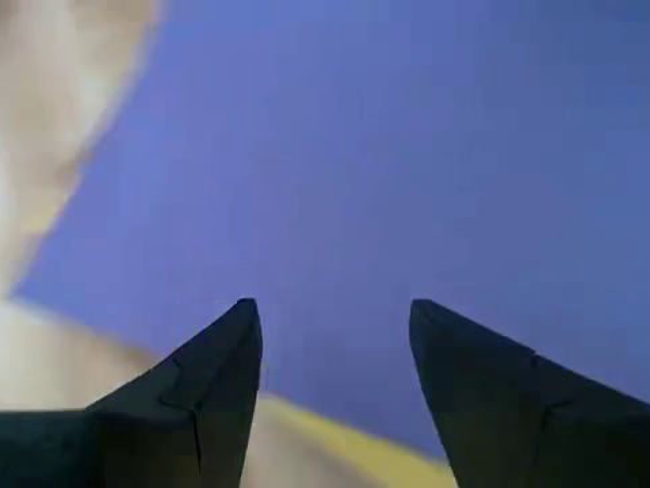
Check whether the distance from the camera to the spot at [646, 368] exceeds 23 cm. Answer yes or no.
no
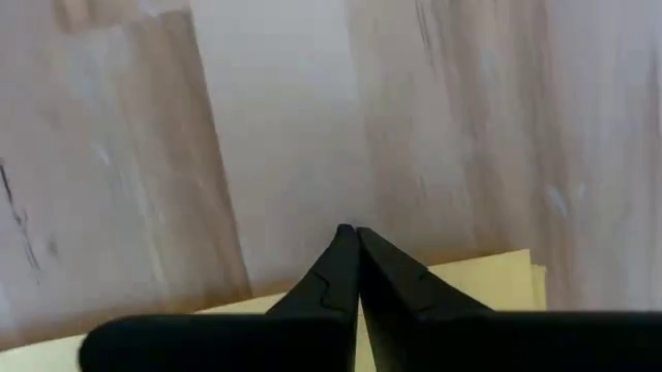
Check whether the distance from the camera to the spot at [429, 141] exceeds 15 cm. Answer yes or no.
no
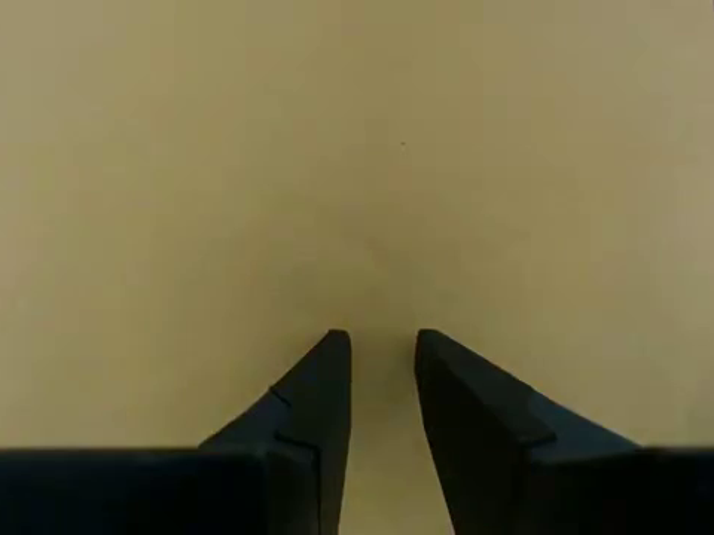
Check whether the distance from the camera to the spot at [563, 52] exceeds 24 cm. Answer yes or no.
no
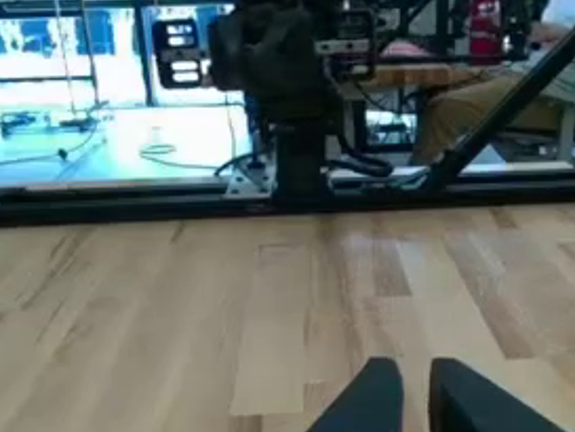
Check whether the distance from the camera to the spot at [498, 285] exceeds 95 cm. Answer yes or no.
no
